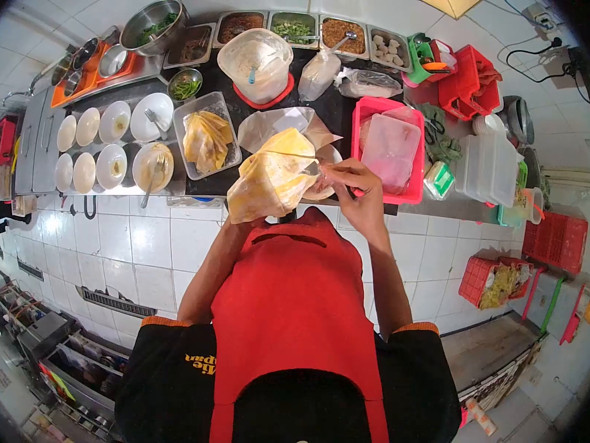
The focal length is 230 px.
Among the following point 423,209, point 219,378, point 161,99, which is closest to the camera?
point 219,378

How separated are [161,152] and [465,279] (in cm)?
253.1

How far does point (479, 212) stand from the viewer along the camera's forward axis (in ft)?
2.538

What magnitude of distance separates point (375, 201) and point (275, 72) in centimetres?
37.3

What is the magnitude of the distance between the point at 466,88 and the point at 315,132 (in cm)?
61.2

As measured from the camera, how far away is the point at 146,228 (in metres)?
1.544

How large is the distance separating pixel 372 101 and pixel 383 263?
0.463 meters

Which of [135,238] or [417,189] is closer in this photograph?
[417,189]

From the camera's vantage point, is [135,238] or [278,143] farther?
[135,238]

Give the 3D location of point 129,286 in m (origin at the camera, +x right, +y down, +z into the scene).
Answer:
(-1.455, 0.576, 1.558)

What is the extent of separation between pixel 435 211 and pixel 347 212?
1.980ft

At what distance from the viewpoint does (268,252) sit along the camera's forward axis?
422 mm

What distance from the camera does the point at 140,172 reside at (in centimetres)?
60.6

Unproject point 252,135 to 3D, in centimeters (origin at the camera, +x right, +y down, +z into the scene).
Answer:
(-12.2, -25.0, 61.8)

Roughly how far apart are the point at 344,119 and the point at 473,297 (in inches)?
79.72

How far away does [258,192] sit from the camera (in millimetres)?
364

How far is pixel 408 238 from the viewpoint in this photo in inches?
66.88

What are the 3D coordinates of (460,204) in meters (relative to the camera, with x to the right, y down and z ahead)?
(0.679, -0.072, 0.749)

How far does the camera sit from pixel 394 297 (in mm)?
395

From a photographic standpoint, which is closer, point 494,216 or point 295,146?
point 295,146

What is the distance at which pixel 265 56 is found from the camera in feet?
1.636

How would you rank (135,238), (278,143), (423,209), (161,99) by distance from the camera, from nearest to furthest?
(278,143) → (161,99) → (423,209) → (135,238)

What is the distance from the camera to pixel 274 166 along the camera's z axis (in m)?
0.362
